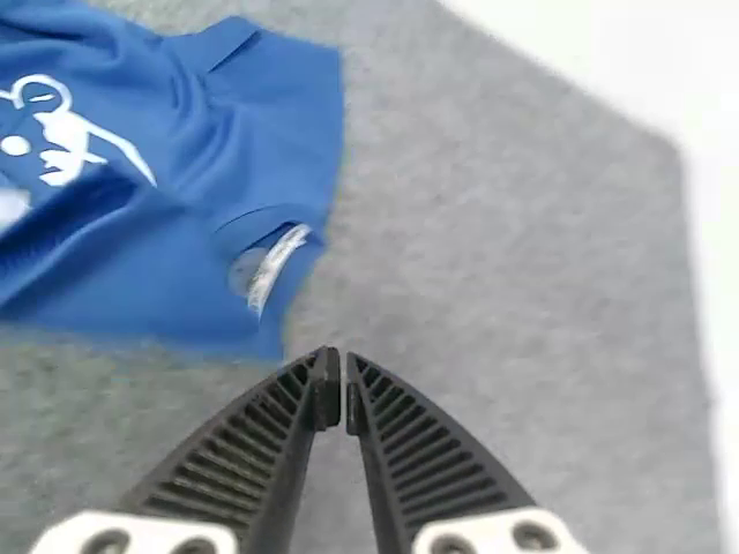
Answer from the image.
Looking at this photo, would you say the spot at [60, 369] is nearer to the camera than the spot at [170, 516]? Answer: No.
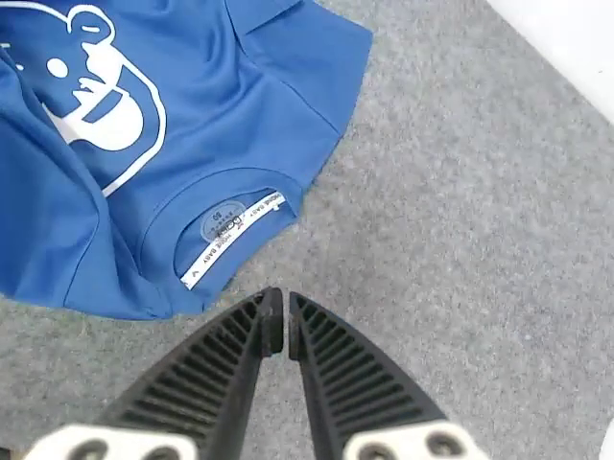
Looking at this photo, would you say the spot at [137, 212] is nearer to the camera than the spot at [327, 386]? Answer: No.
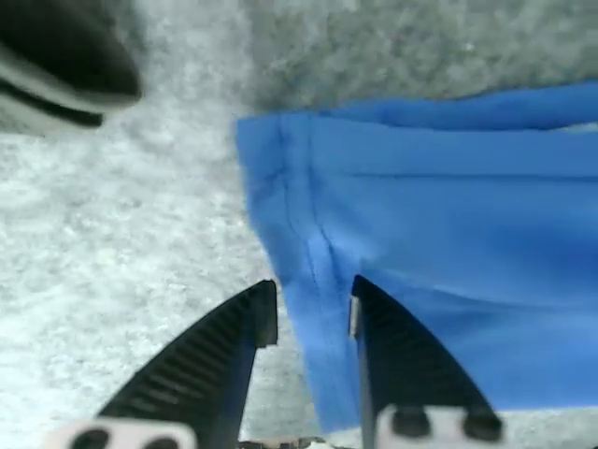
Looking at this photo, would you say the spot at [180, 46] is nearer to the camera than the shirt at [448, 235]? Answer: Yes.
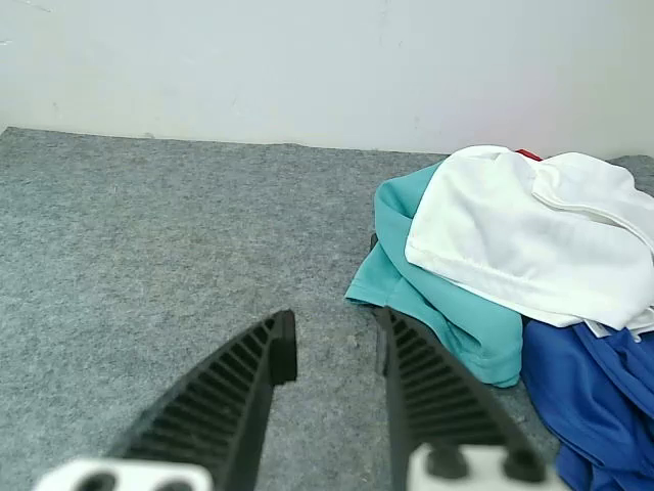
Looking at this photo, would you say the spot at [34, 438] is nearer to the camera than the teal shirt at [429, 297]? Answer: Yes.
